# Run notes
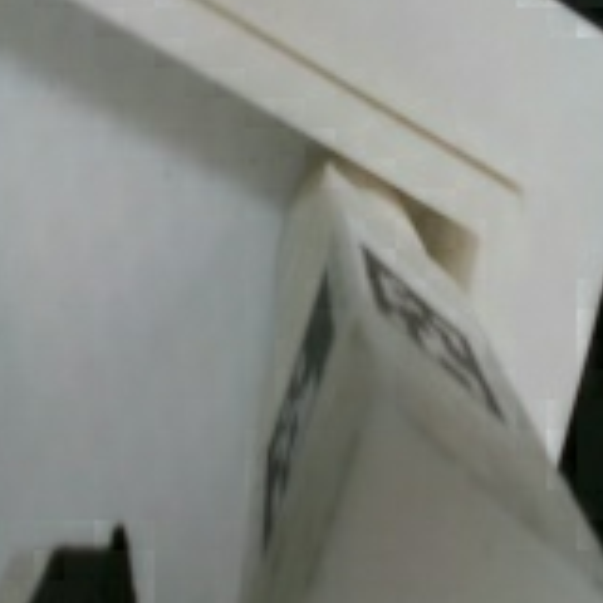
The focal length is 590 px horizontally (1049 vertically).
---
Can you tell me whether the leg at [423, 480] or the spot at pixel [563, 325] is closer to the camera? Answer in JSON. {"value": "leg at [423, 480]"}
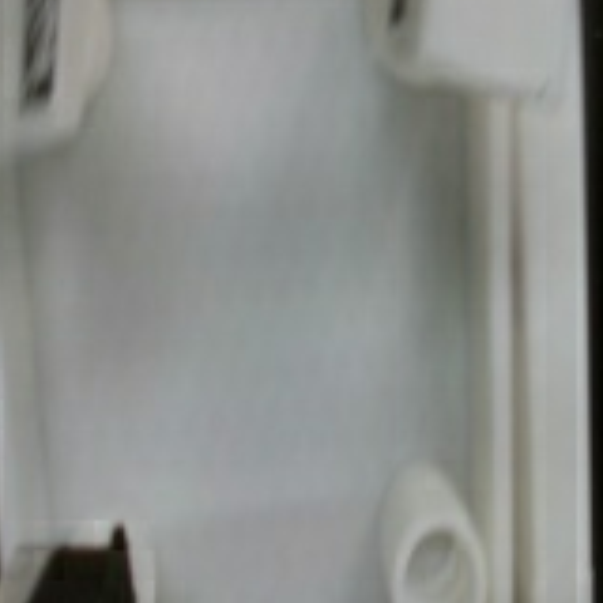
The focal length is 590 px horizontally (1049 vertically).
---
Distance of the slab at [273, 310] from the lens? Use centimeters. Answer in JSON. {"value_cm": 21.5}
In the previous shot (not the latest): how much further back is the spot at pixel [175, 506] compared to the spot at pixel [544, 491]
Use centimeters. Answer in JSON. {"value_cm": 8.7}
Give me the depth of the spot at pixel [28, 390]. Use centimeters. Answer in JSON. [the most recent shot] {"value_cm": 21.3}
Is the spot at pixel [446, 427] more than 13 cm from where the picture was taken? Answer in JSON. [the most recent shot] {"value": true}
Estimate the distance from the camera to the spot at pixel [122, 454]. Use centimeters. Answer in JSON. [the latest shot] {"value_cm": 22.0}
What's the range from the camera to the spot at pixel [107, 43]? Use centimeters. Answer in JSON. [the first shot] {"value_cm": 13.4}
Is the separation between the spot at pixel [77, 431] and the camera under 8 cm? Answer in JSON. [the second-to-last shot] {"value": false}
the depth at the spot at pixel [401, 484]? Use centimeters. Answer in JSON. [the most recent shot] {"value_cm": 22.2}
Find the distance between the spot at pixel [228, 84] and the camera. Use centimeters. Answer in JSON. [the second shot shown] {"value_cm": 20.4}
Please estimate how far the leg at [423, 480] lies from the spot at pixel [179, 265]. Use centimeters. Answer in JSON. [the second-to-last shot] {"value_cm": 9.8}
